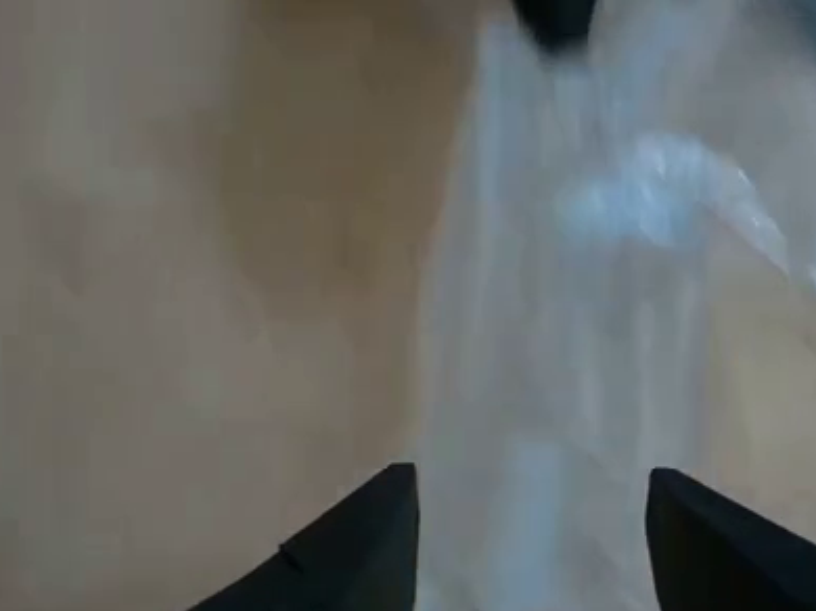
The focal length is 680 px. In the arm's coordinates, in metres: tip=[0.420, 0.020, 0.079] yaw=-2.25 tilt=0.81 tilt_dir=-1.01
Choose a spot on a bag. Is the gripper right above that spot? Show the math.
Bag: pixel (624, 273)
Spot straight below the gripper: (401, 559)
Gap right in the picture: about 0.073 m
Gap up in the picture: about 0.099 m
Picture right, in the arm's axes = (cos(yaw), sin(yaw)) = (cos(-2.25), sin(-2.25)) = (-0.628, -0.778)
Picture up, in the arm's axes = (-sin(yaw), cos(yaw)) = (0.778, -0.628)
Move = gap right * picture right + gap up * picture up = 0.073 * (-0.628, -0.778) + 0.099 * (0.778, -0.628) = (0.031, -0.119) m
Target = tip + move = (0.420, 0.020) + (0.031, -0.119) = (0.451, -0.099) m
Length of the move = sqrt(0.031^2 + (-0.119)^2) = 0.123 m
Lined up (within 0.02 m)? 0.123 >= 0.02, so no
